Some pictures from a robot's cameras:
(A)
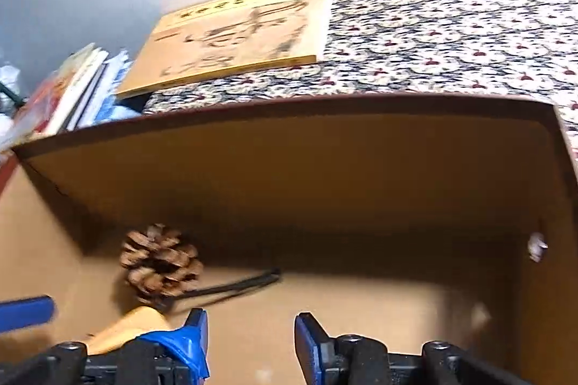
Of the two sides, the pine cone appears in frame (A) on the left.
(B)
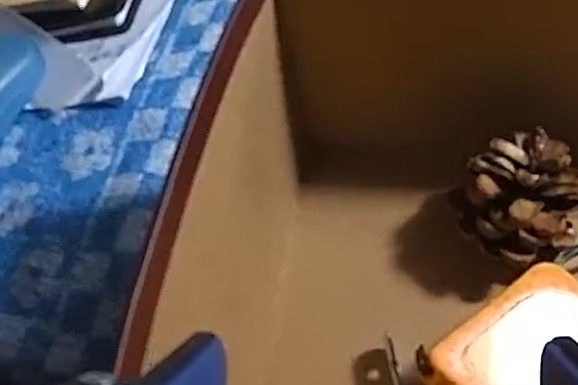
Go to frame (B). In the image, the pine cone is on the right.
